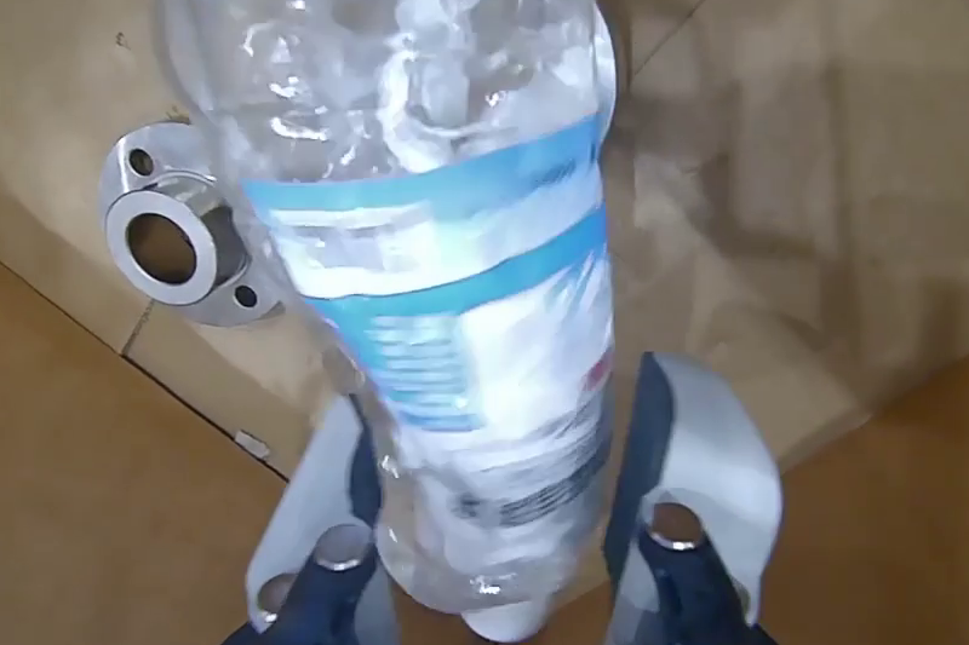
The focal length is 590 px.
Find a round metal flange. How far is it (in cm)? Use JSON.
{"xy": [168, 226], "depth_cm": 15.5}
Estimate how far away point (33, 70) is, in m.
0.152
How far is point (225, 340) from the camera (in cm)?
18.7
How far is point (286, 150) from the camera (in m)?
0.071
